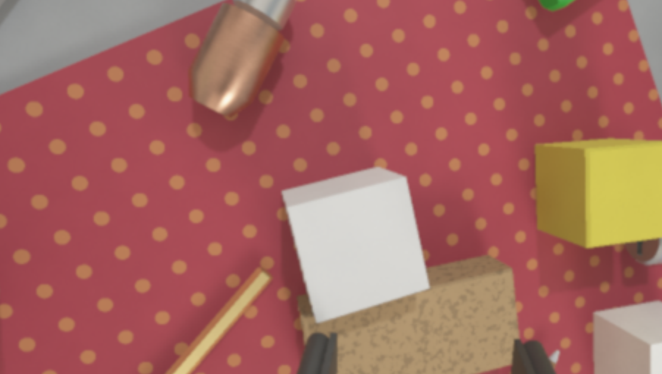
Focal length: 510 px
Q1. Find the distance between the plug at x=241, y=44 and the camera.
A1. About 5.9 inches

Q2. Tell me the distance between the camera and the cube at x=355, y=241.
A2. About 5.8 inches

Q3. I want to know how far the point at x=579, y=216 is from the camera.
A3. About 6.4 inches

